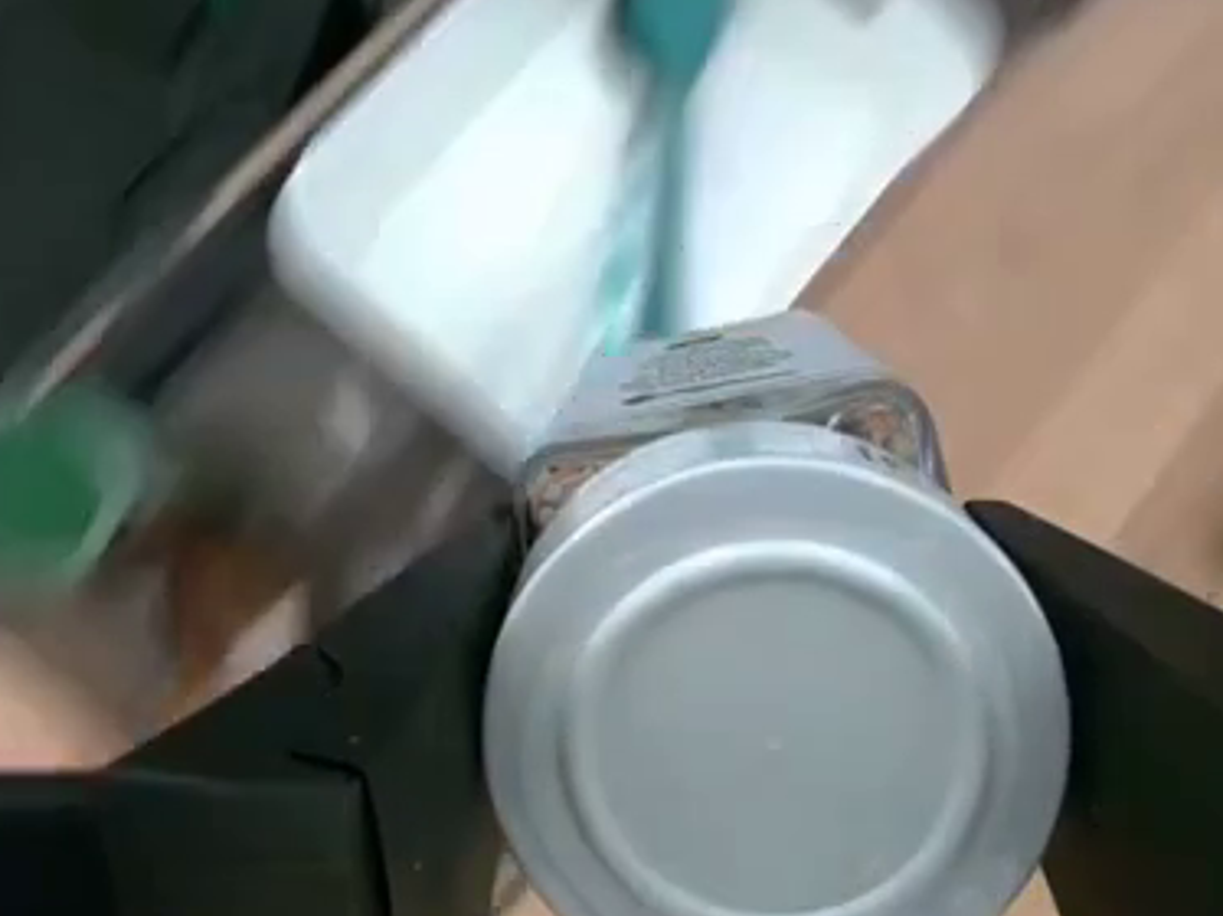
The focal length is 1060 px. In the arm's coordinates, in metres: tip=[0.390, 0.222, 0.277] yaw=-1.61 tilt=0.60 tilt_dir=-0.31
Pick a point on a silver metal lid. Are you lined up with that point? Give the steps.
Silver metal lid: at (773, 704)
Spot straight below the gripper: (737, 538)
Gap right in the image ≈ -0.006 m (measured in the arm's xy plane; from this camera angle, the point appears right of the landing spot)
Gap up in the image ≈ -0.014 m
Image right, in the arm's axes = (cos(yaw), sin(yaw)) = (cos(-1.61), sin(-1.61)) = (-0.039, -0.999)
Image up, in the arm's axes = (-sin(yaw), cos(yaw)) = (0.999, -0.039)
Move = gap right · image right + gap up · image up = -0.006 · (-0.039, -0.999) + (-0.014) · (0.999, -0.039) = (-0.014, 0.007) m
New position = tip + move = (0.390, 0.222) + (-0.014, 0.007) = (0.376, 0.229) m
Length of the move = √((-0.014)² + 0.007²) = 0.016 m
Lined up (within 0.02 m)? 0.016 < 0.02, so yes
